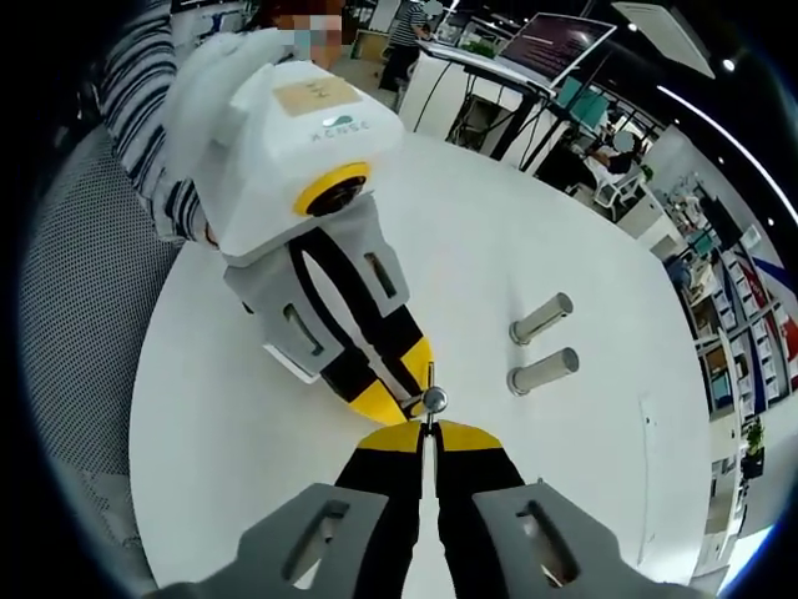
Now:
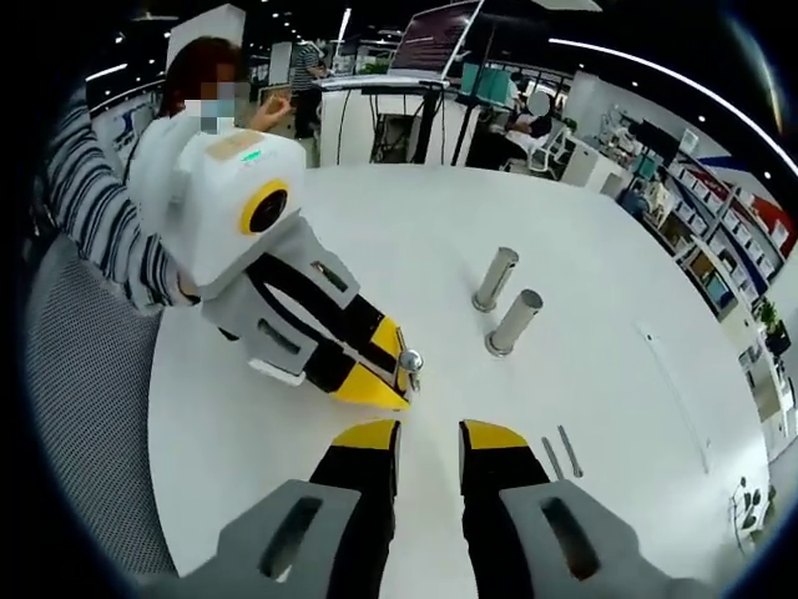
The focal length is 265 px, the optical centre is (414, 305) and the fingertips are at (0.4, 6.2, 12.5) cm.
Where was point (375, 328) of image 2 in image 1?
[409, 348]
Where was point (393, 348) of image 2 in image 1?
[420, 375]
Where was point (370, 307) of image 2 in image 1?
[412, 323]
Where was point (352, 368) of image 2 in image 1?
[371, 383]
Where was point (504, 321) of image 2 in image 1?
[535, 365]
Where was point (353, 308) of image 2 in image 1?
[394, 319]
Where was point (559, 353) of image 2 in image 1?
[568, 409]
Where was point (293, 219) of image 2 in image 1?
[361, 199]
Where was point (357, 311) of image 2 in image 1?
[397, 323]
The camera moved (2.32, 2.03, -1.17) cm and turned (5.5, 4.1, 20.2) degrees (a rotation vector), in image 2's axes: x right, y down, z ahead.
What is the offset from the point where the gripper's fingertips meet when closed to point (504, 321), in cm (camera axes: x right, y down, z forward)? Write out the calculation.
Match in image 1: (535, 365)
Lens distortion: too large to triangulate
Estimated depth: about 19.9 cm
Right of the camera: about 7.0 cm
Down from the camera: about 1.3 cm
Offset = (right, down, depth) - fingertips = (7.0, 1.3, 19.9) - (0.4, 6.2, 12.5) = (6.6, -4.9, 7.4) cm
Between the fingers? no
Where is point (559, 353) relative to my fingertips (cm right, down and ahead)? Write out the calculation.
Match in image 1: (568, 409)
Lens distortion: too large to triangulate
Estimated depth: about 22.6 cm
Right of the camera: about 14.0 cm
Down from the camera: about 4.7 cm
Offset = (right, down, depth) - fingertips = (14.0, 4.7, 22.6) - (0.4, 6.2, 12.5) = (13.6, -1.5, 10.1) cm
Between the fingers? no
